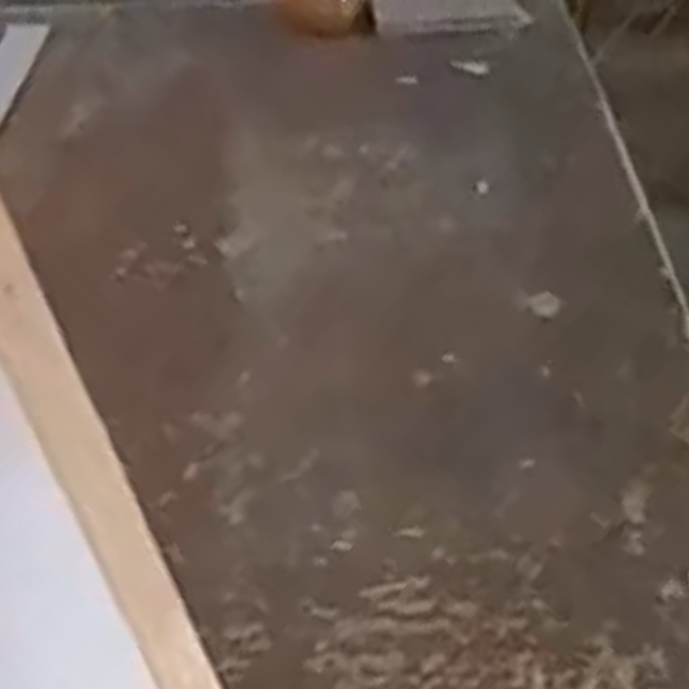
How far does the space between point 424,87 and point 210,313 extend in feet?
1.458

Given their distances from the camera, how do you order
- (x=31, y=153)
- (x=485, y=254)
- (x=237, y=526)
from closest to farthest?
(x=237, y=526) < (x=485, y=254) < (x=31, y=153)

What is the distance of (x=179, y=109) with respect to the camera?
136.8 centimetres

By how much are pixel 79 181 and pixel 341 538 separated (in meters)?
0.541

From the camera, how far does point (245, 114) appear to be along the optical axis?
1.359 m

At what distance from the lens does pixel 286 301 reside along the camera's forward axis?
112.9cm

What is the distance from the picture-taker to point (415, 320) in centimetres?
109.2

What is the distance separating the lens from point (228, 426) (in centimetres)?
98.9

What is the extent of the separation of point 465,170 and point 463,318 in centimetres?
24.0

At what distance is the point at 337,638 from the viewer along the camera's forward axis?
82.0 cm

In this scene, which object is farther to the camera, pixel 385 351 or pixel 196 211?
pixel 196 211

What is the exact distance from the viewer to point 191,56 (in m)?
1.451

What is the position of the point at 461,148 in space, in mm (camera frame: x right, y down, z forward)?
(118, -198, 1310)

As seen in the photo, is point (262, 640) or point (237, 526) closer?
point (262, 640)

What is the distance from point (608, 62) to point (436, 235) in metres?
1.661

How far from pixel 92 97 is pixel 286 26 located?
248 mm

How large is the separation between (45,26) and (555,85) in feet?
2.020

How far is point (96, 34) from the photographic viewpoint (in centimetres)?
145.4

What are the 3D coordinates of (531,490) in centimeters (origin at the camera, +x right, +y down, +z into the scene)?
(13.7, 10.7, 92.9)

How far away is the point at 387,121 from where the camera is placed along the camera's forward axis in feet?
4.453

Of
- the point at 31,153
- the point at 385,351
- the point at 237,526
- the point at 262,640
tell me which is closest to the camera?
the point at 262,640

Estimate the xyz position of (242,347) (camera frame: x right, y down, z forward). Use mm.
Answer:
(-87, 3, 1072)

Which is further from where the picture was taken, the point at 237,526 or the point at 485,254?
the point at 485,254
